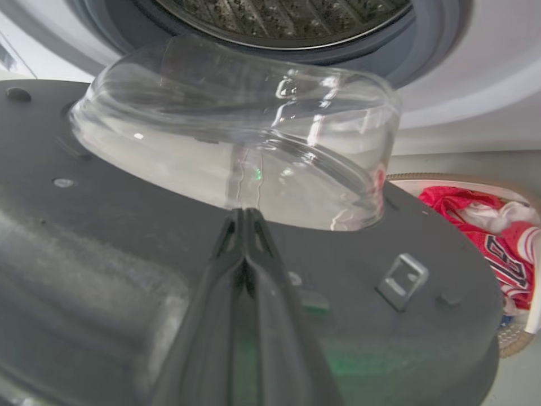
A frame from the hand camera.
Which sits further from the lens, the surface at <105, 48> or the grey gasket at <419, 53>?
surface at <105, 48>
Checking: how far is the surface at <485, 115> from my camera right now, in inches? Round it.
12
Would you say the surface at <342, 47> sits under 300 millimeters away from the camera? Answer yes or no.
No.
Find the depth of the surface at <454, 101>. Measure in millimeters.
316
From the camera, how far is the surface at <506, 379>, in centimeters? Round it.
47
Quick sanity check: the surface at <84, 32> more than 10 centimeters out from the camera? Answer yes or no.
Yes.
